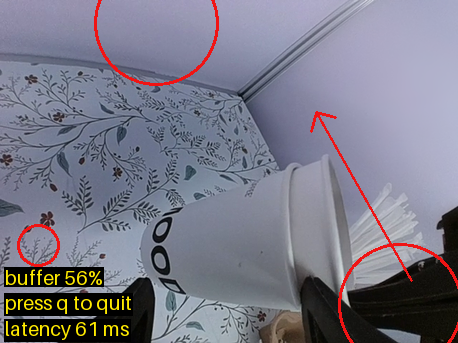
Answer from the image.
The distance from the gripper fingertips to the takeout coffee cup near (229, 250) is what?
about 2.4 centimetres
